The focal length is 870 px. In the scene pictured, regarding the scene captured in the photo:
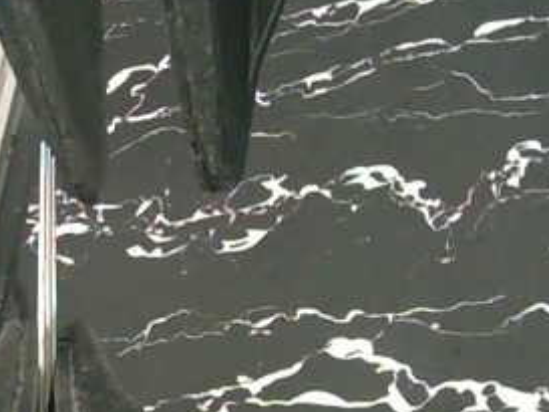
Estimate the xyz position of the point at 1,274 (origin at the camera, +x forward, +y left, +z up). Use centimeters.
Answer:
(49.9, 16.1, -4.1)

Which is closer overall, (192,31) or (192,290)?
(192,31)

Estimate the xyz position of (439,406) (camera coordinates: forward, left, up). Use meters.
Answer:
(0.389, -0.066, -0.084)

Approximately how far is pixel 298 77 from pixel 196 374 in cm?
21.2

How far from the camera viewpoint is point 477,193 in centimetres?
46.1

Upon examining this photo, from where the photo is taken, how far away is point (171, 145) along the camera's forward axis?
0.538 metres

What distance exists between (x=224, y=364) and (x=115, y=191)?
0.147 meters

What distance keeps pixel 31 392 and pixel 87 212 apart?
1.365ft

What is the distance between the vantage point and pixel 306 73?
55.2 cm

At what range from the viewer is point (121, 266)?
481 millimetres

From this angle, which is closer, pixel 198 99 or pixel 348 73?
pixel 198 99

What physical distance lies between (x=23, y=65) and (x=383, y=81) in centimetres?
38.5

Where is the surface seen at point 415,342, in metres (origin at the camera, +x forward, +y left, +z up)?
(0.412, -0.059, -0.061)

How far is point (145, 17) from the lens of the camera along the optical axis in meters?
0.641

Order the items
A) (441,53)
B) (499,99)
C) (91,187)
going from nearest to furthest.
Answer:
(91,187)
(499,99)
(441,53)

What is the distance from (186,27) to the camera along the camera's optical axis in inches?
6.18

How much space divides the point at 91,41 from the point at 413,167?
1.030 ft

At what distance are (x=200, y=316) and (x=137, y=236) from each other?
0.074m

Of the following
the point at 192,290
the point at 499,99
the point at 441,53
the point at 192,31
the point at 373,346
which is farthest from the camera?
the point at 441,53

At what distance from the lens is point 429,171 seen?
1.565ft

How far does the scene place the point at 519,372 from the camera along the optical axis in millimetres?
392

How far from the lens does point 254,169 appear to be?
507 millimetres
